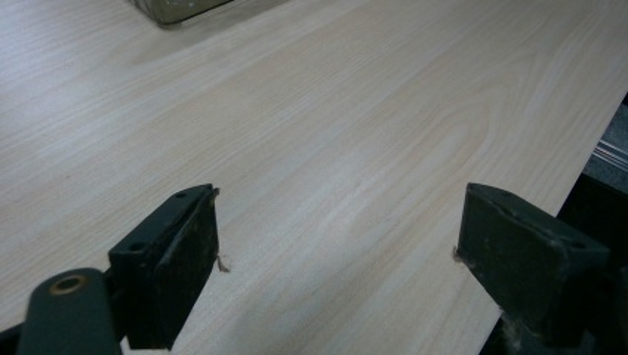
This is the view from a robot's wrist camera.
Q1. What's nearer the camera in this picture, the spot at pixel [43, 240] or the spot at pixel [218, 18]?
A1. The spot at pixel [43, 240].

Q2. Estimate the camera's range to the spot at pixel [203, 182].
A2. 15.1 centimetres.

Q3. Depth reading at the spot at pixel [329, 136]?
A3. 17.4 centimetres.

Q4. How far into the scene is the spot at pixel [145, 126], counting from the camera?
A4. 17.0 centimetres.

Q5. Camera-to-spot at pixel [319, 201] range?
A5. 14.9 centimetres.

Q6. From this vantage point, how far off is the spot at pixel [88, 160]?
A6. 15.5 centimetres.

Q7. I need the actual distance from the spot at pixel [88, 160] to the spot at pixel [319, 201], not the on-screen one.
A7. 11.4 centimetres.

